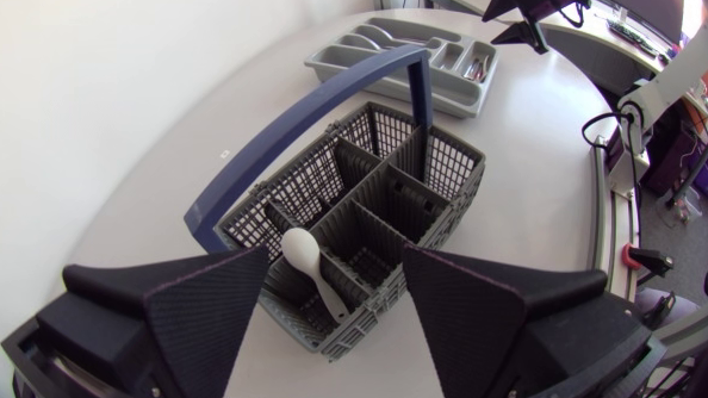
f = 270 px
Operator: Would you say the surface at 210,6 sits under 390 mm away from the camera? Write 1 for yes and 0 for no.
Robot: 0
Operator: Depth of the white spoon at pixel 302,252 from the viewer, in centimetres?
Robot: The white spoon at pixel 302,252 sits about 20.0 cm away.
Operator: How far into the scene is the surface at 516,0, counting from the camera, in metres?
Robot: The surface at 516,0 sits about 0.274 m away.
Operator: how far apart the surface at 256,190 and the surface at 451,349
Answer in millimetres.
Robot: The distance is about 224 mm.
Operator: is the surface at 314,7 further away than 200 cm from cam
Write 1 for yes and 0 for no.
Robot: 0
